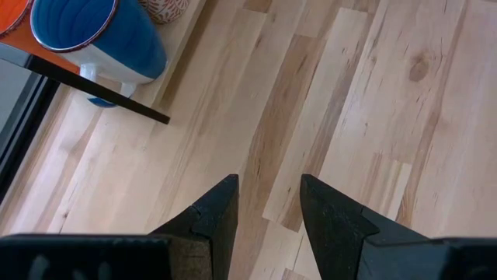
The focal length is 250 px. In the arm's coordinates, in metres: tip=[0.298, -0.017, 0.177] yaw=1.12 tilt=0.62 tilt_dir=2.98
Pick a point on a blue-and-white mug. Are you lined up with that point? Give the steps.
Blue-and-white mug: at (99, 31)
Where the gripper would land, going straight down: (292, 198)
Error right in the image ≈ -0.139 m
Error up in the image ≈ 0.125 m
Image right, in the arm's axes = (cos(yaw), sin(yaw)) = (cos(1.12), sin(1.12)) = (0.436, 0.900)
Image up, in the arm's axes = (-sin(yaw), cos(yaw)) = (-0.900, 0.436)
Move = error right * image right + error up * image up = -0.139 * (0.436, 0.900) + 0.125 * (-0.900, 0.436) = (-0.173, -0.071) m
Target = tip + move = (0.298, -0.017) + (-0.173, -0.071) = (0.125, -0.088) m
Length of the move = sqrt((-0.173)^2 + (-0.071)^2) = 0.187 m
Lined up (within 0.02 m)? 0.187 >= 0.02, so no
